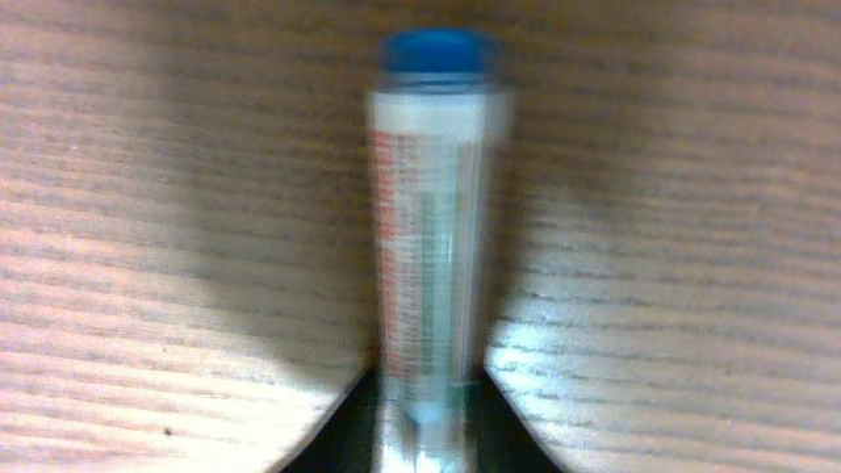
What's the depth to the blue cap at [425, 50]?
2.5 in

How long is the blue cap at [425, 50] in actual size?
0.7 in

